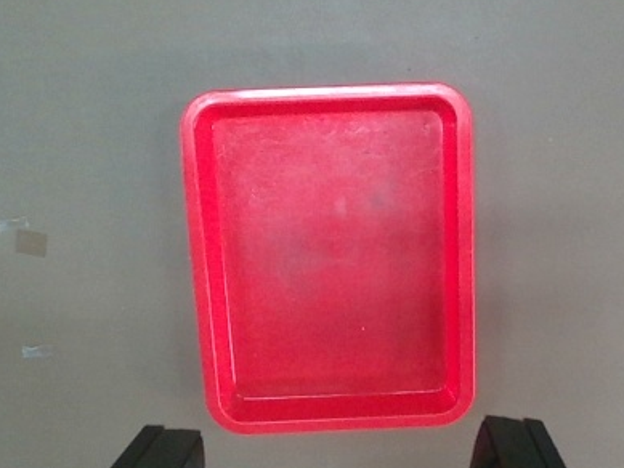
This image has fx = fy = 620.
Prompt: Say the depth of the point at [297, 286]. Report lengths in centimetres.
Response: The point at [297, 286] sits about 62 cm away.

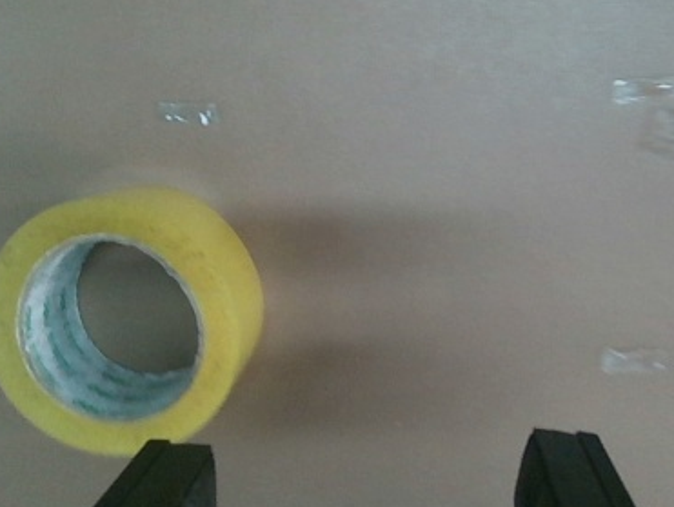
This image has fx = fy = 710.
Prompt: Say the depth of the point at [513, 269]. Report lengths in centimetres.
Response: The point at [513, 269] sits about 33 cm away.

